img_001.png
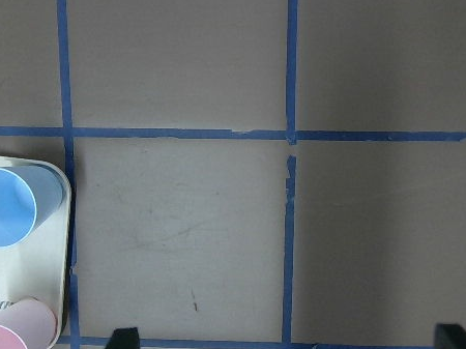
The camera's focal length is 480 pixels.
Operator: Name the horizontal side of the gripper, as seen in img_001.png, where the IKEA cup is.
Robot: left
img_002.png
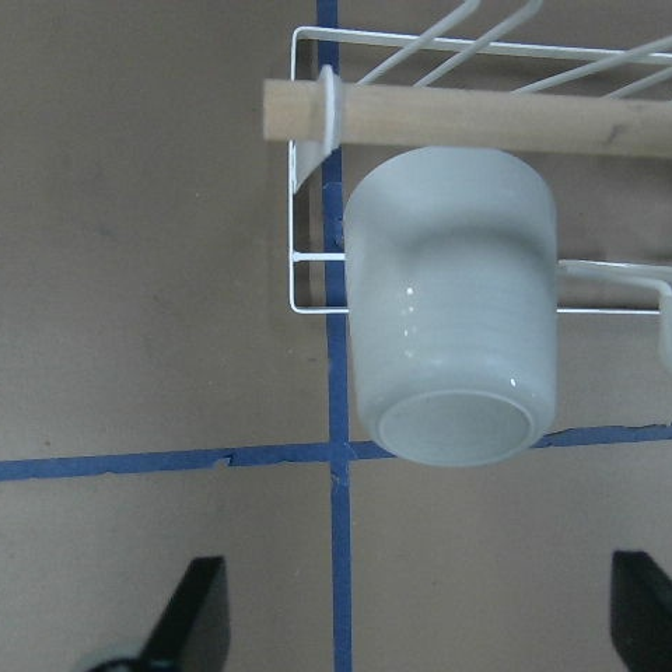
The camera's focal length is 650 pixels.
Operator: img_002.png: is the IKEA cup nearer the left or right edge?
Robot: right
